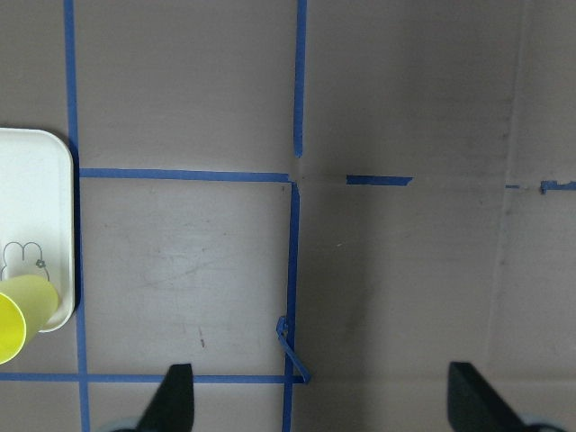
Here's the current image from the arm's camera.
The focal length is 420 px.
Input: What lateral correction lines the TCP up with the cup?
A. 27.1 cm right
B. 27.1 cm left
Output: B
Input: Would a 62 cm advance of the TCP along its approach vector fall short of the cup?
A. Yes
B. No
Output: B
